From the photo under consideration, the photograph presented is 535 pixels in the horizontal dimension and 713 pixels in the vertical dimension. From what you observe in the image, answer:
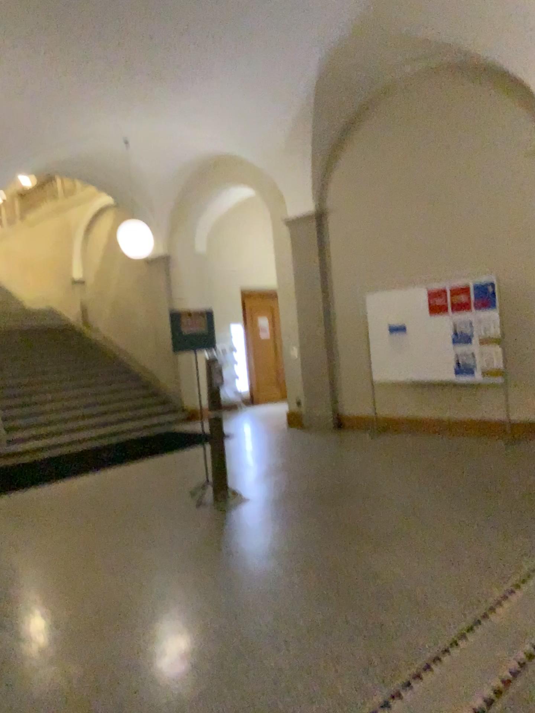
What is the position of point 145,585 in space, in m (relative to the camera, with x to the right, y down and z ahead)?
(-0.74, 1.43, 3.61)

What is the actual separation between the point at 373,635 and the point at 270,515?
6.59 ft

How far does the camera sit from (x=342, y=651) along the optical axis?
8.84 feet

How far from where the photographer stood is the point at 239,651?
276 centimetres

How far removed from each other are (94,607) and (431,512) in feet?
8.17

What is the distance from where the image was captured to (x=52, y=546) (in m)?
4.43

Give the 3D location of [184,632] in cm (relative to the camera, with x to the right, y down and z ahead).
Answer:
(-41, 142, 299)

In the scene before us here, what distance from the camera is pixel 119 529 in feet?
15.5

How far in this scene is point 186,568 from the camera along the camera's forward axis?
3.82 m

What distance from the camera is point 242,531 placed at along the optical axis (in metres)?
4.43

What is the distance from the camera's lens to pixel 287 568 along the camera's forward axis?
369cm

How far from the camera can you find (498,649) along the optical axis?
8.68ft

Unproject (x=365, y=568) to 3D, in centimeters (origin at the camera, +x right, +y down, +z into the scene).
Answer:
(60, 133, 360)

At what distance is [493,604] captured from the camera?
3.04 meters
